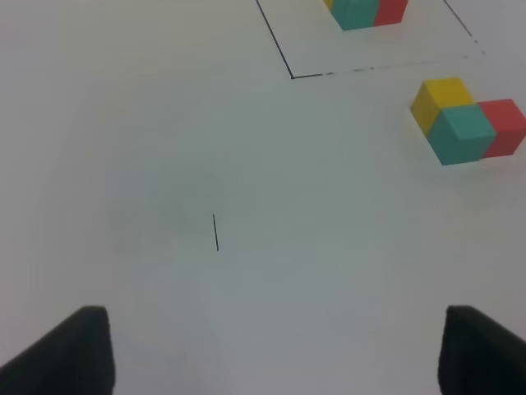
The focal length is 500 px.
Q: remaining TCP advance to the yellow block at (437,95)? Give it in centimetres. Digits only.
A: 38.2
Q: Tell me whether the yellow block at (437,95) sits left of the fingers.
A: No
